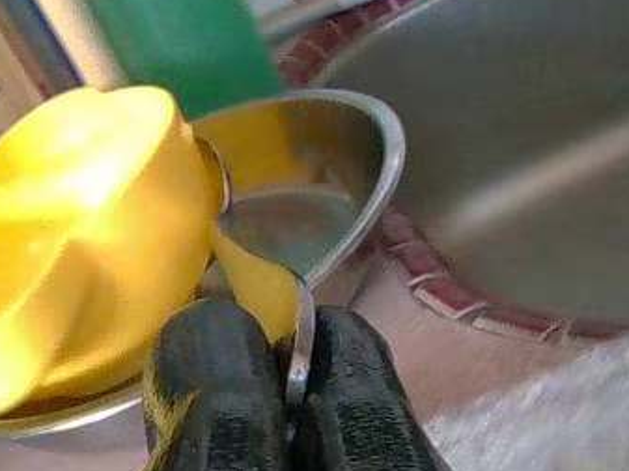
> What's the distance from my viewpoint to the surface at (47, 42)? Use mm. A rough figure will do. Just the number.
301
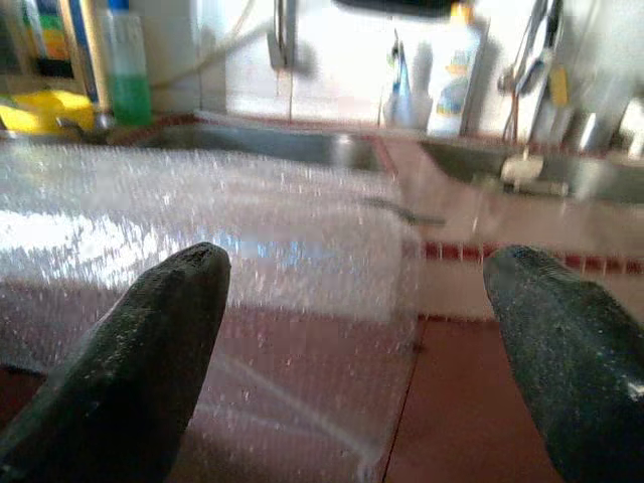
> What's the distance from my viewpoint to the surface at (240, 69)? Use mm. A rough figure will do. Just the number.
820
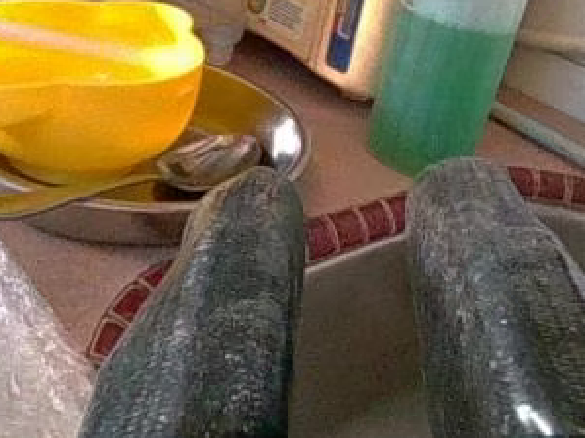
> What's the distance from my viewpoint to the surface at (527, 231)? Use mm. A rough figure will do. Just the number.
77
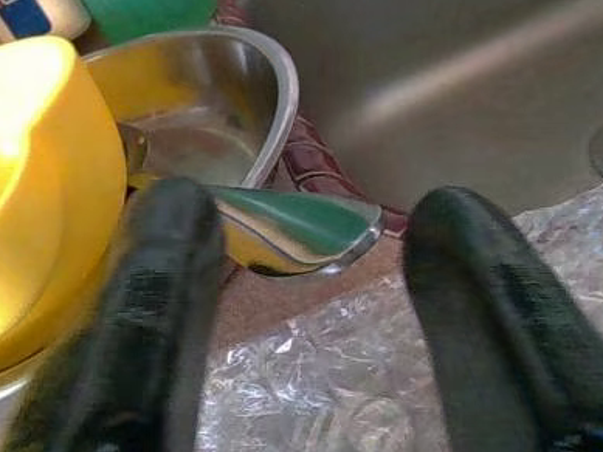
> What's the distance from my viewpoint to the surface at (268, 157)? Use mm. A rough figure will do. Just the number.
145
